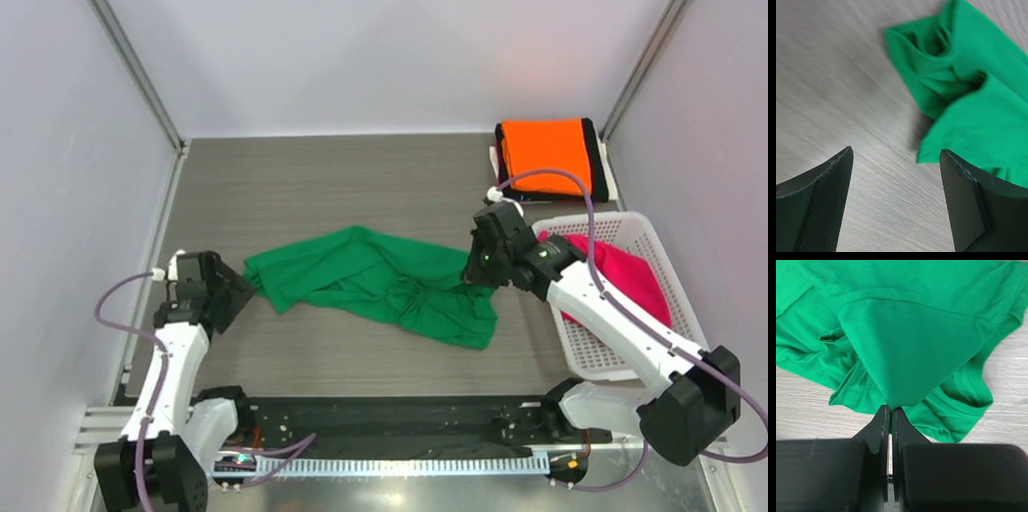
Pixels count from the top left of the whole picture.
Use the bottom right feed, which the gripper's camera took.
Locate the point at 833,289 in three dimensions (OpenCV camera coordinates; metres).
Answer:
(-0.085, -0.121, 0.253)

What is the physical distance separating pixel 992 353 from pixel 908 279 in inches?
5.23

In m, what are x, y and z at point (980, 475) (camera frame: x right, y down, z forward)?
(0.012, 0.014, 0.032)

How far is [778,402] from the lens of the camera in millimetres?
373

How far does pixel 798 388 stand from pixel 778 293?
0.498ft

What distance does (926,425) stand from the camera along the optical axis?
0.897ft

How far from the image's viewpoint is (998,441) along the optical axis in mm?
281

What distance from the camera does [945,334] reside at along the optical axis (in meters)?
0.23

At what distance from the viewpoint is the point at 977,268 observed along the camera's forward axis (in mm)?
226

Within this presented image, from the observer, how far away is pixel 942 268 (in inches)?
9.13

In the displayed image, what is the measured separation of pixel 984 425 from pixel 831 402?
0.714 feet

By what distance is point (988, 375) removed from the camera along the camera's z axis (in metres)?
0.26

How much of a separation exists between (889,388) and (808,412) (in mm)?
252

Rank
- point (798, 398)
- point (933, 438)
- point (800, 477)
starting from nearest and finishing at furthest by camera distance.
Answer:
point (800, 477) → point (933, 438) → point (798, 398)

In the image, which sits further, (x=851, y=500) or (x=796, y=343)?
(x=796, y=343)

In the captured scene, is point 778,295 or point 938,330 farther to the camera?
point 778,295

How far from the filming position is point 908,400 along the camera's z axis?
0.544 feet
